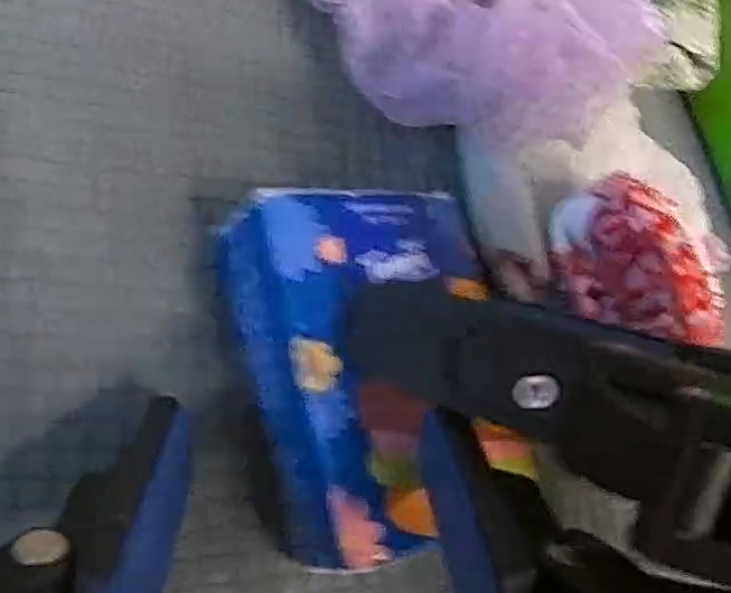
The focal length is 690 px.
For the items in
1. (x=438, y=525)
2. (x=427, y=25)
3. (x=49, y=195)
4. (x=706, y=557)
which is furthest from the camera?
(x=427, y=25)

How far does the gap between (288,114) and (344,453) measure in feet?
0.298

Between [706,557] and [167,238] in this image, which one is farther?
[167,238]

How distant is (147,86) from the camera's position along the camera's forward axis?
0.481 feet

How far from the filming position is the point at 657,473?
0.072 meters

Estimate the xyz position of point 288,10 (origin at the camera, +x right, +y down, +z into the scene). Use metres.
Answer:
(-0.021, -0.081, 0.182)

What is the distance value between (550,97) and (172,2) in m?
0.102

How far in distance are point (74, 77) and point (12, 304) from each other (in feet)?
0.184

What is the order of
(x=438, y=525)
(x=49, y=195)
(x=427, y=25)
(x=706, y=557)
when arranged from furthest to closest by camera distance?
(x=427, y=25) → (x=49, y=195) → (x=438, y=525) → (x=706, y=557)

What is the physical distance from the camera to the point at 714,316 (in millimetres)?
168

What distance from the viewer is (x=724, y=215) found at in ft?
0.981

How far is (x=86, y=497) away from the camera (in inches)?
3.52

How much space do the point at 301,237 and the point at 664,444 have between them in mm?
73

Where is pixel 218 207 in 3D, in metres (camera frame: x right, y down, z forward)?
(-0.032, -0.019, 0.146)

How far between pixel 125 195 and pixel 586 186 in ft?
0.423

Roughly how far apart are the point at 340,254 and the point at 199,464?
0.155 feet

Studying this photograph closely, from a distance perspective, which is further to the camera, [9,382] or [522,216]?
[522,216]

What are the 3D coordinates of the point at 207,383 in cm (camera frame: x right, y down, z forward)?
(-3.0, 1.7, 12.9)

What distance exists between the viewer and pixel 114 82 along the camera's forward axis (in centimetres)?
14.2

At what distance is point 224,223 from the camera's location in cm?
13.2

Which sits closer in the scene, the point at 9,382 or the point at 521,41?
the point at 9,382

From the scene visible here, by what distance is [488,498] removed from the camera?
0.292ft

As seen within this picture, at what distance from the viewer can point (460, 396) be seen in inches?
3.90
